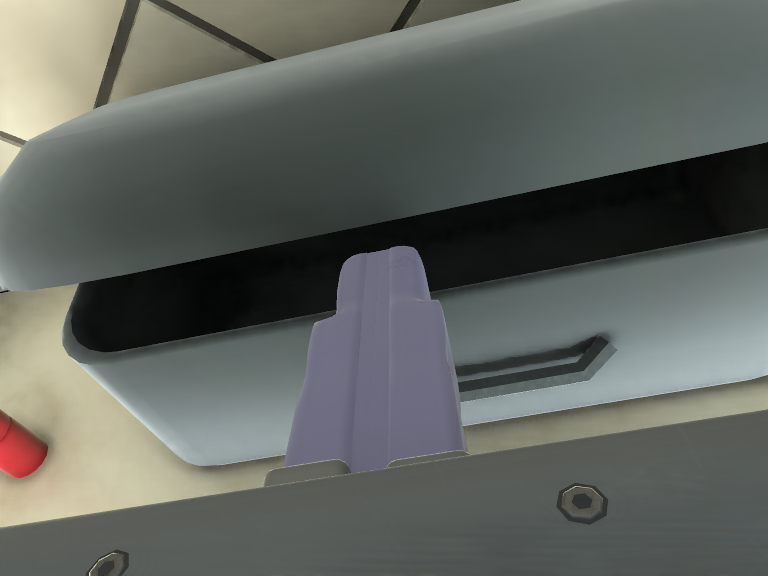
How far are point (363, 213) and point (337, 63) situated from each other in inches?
1.98

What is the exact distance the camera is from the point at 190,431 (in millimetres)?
223

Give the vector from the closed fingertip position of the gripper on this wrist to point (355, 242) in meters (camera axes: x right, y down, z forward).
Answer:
(-0.016, -0.023, 0.152)

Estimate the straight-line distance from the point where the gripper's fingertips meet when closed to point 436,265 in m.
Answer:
0.14

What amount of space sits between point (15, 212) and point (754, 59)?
0.19 metres

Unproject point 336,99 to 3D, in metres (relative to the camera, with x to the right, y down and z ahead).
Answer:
(-0.012, -0.049, 0.150)

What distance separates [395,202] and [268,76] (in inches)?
2.60

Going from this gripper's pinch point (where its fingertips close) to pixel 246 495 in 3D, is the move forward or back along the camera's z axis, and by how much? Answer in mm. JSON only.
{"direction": "back", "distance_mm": 85}

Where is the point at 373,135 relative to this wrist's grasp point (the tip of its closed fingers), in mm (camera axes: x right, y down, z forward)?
(-3, -37, -8)

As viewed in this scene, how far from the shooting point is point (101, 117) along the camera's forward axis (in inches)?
7.27

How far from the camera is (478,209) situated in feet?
0.96

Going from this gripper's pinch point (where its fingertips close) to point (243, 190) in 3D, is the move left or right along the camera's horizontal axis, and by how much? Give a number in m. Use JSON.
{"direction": "left", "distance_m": 0.037}

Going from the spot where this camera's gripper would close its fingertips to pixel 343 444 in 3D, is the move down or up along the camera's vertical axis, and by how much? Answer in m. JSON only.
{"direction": "down", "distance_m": 0.025}

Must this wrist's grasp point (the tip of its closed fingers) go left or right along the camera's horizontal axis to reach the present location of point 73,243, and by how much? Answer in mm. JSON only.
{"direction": "left", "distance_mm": 85}

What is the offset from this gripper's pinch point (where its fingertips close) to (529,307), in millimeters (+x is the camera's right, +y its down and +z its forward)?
(44, 7, 27)

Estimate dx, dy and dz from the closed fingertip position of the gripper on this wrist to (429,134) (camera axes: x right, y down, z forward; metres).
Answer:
(0.010, -0.037, -0.010)

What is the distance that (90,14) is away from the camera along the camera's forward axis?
246 mm

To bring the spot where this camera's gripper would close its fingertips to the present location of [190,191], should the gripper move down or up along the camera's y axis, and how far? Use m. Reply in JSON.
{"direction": "up", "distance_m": 0.024}

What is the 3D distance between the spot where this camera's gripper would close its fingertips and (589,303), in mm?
69

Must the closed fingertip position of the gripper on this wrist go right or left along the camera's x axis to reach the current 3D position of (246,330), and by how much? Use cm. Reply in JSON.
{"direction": "left", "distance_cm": 4.4}
